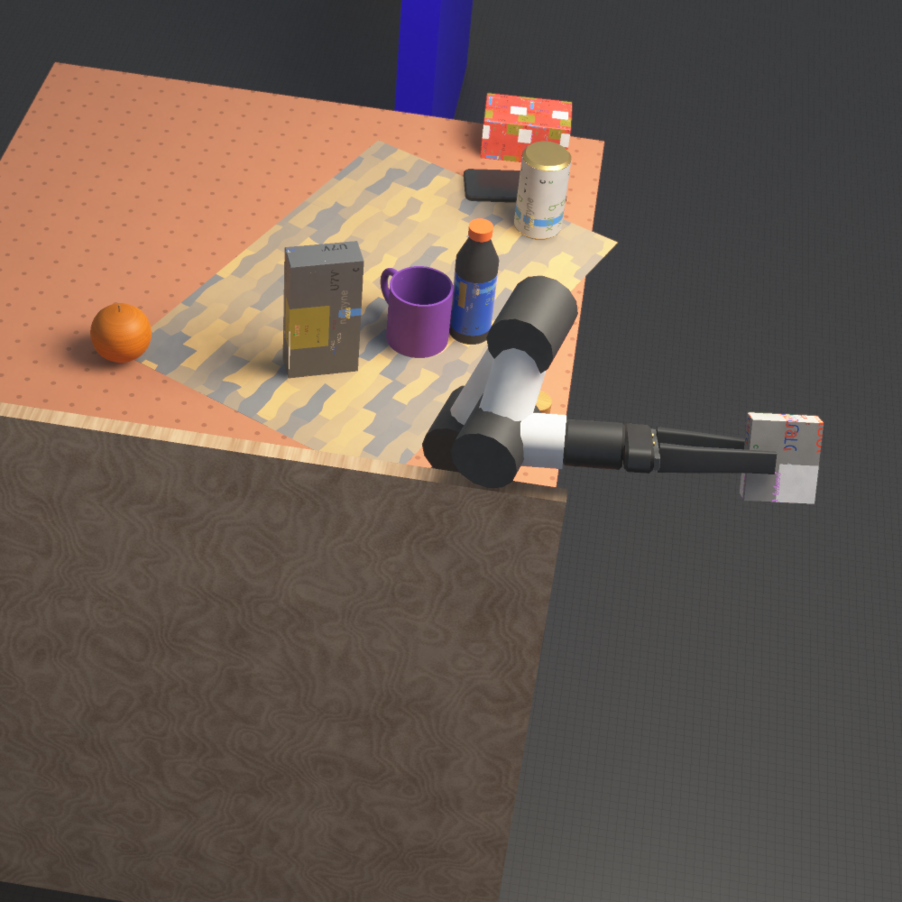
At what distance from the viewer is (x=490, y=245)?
89.04 inches

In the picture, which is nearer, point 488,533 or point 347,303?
point 488,533

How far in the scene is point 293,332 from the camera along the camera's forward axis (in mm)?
2224

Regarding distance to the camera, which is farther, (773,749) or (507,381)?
(773,749)

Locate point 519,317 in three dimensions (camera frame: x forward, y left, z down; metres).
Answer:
(1.865, -0.069, -0.135)

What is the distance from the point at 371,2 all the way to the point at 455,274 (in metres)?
2.27

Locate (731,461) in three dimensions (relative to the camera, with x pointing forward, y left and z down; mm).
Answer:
(1877, -287, 11)

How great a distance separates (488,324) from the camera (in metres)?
2.34

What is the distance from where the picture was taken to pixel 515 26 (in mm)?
4355

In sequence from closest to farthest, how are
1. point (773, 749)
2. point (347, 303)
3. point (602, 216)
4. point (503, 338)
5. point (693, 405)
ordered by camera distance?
point (503, 338) → point (347, 303) → point (773, 749) → point (693, 405) → point (602, 216)

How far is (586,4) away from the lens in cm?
445.1

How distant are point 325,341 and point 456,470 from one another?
30.7 centimetres

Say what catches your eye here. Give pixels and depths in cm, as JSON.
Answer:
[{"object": "box", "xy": [322, 308], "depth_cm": 220.9}, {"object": "mug", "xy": [418, 310], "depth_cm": 226.8}]

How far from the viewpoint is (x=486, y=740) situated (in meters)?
2.22

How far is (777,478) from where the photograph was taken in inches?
74.60

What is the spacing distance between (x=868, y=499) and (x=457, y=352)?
4.020 ft

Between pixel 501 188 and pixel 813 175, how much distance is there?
1611mm

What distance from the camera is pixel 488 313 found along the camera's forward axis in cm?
232.3
